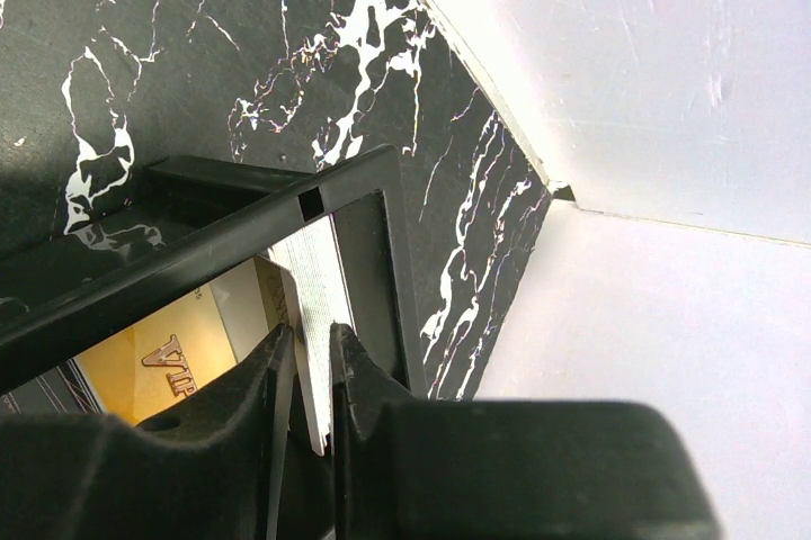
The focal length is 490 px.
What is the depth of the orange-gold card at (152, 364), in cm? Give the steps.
True size ≈ 4.7 cm
Opposite edges: (97, 395), (223, 325)
Size in the image = √((223 − 97)² + (395 − 325)²) = 144 px
Depth = focal length × true size / size in the image = 490 × 4.7 / 144 = 16.0 cm
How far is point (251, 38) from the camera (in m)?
0.182
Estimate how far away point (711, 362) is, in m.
0.347
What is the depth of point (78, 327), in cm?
8.7
